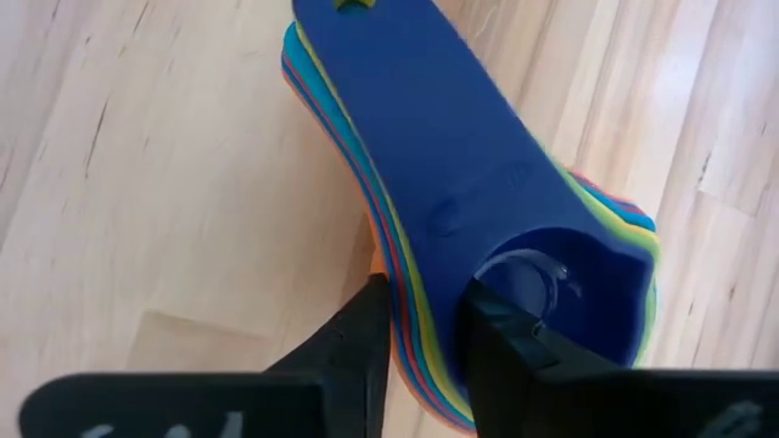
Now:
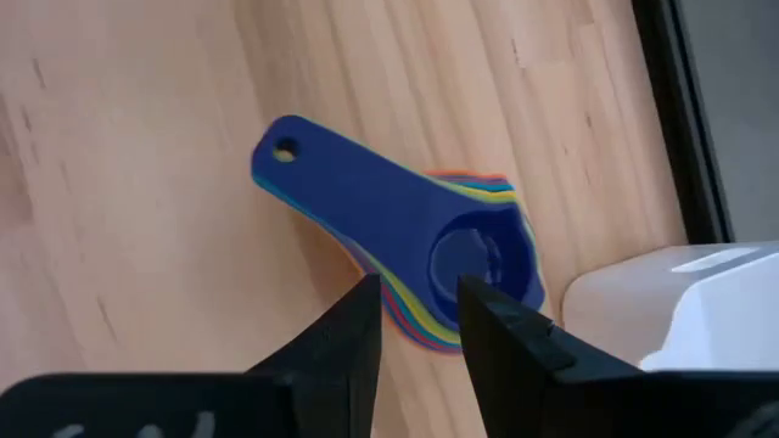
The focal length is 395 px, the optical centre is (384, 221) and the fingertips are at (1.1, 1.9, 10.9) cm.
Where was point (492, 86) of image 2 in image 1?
[661, 187]
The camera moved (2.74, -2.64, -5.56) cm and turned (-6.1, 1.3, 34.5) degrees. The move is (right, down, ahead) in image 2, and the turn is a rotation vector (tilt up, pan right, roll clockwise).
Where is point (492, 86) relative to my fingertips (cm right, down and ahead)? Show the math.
Match in image 1: (661, 187)
Lens distortion: small
Corrected for the turn = (661, 187) rotated by (6.1, -1.3, -34.5) degrees = (577, -6)
Disparity in y = -6 - 86 = -92 px
Pixels from centre = -6 - 221 = -227 px
Depth = (focal length * move down - pixels from centre * move ahead) / disparity = (395 * (-2.64) - (-227) * (-5.56)) / (-92) = (-1042.8 - 1262.12) / (-92) = -2304.92 / (-92) = 25.1 cm
Right of the camera = (x - centre x) * depth / focal length = (492 - 384) * 25.1 / 395 = 6.9 cm
Down from the camera = (y - centre y) * depth / focal length = (86 - 221) * 25.1 / 395 = -8.6 cm
Offset = (right, down, depth) - fingertips = (6.9, -8.6, 25.1) - (1.1, 1.9, 10.9) = (5.8, -10.5, 14.2) cm
Would closing now pinch that exact spot? no
